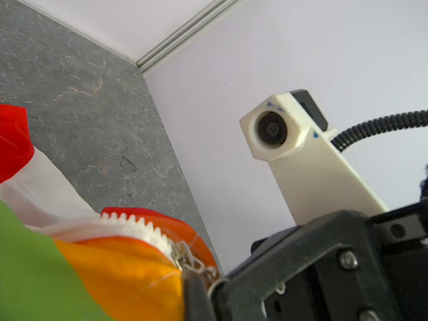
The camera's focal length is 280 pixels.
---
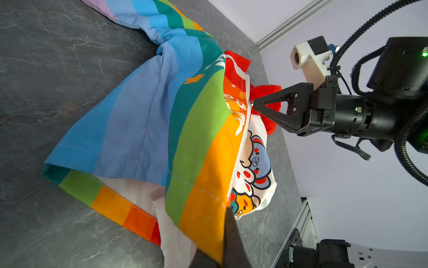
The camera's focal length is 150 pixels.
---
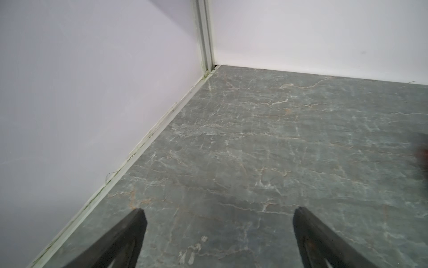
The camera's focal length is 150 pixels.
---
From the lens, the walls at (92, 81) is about 0.231 m away.
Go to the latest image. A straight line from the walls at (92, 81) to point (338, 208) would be 0.375 m long.
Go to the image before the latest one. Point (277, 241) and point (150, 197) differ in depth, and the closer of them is point (150, 197).
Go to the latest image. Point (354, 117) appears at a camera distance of 0.269 m.
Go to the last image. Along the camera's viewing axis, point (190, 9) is 0.396 m out.
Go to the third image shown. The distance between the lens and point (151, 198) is 0.215 m.
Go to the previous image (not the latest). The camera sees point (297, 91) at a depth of 0.231 m.
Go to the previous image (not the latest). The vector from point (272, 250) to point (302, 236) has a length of 0.239 m.
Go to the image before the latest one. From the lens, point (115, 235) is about 0.162 m away.
